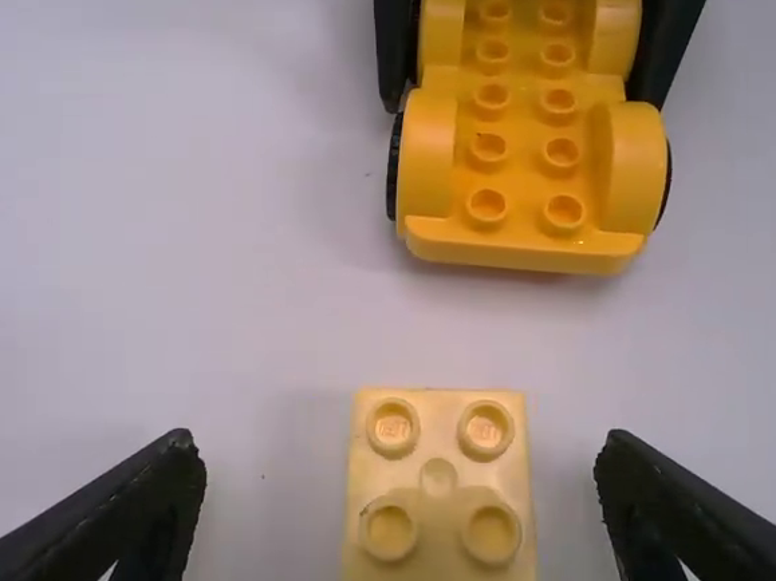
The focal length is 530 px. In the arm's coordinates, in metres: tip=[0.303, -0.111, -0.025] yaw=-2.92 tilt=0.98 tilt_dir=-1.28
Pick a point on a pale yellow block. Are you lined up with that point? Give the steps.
Pale yellow block: at (438, 493)
Spot straight below the gripper: (396, 459)
Error right in the image ≈ 0.007 m
Error up in the image ≈ -0.007 m
Image right, in the arm's axes = (cos(yaw), sin(yaw)) = (cos(-2.92), sin(-2.92)) = (-0.976, -0.220)
Image up, in the arm's axes = (-sin(yaw), cos(yaw)) = (0.220, -0.976)
Move = error right · image right + error up · image up = 0.007 · (-0.976, -0.220) + (-0.007) · (0.220, -0.976) = (-0.008, 0.005) m
Target = tip + move = (0.303, -0.111) + (-0.008, 0.005) = (0.295, -0.106) m
Length of the move = √((-0.008)² + 0.005²) = 0.009 m
Lined up (within 0.02 m)? 0.009 < 0.02, so yes
